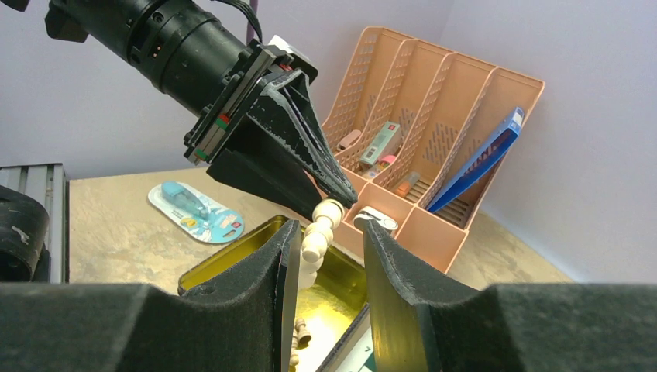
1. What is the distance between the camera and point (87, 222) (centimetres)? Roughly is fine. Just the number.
45
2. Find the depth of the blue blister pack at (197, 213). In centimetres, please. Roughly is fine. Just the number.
50
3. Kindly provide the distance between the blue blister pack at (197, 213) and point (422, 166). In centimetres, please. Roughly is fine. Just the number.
47
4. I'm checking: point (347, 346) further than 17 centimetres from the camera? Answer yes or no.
yes
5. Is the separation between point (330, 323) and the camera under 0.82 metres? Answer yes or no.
yes
